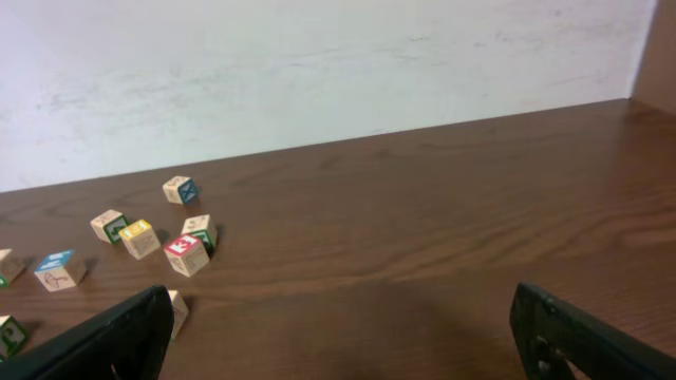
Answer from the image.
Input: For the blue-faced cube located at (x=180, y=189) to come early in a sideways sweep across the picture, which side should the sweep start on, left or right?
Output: Left
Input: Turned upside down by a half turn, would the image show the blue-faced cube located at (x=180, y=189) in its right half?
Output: Yes
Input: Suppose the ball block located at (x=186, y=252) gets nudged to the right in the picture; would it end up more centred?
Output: Yes
